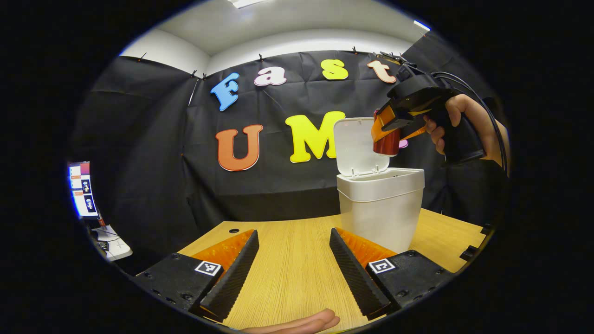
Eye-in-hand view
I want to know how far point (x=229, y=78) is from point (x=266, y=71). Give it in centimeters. Estimated: 25.9 centimeters.
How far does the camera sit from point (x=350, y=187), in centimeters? About 27.1 centimeters from the camera.
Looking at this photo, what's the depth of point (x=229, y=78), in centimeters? Looks like 76.3 centimeters.
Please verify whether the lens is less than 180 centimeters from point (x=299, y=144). Yes
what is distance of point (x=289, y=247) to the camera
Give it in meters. Close to 0.444 meters.
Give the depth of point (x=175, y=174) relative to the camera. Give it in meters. About 0.653 meters from the camera.
